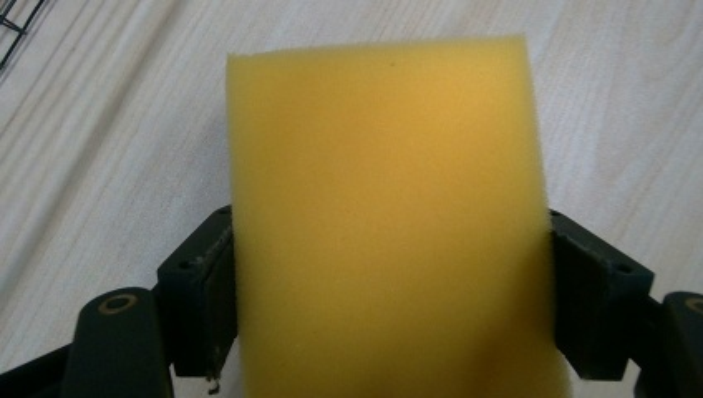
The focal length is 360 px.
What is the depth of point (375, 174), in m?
0.074
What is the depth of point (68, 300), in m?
0.110
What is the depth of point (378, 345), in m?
0.073
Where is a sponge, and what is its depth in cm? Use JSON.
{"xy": [385, 191], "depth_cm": 7.4}
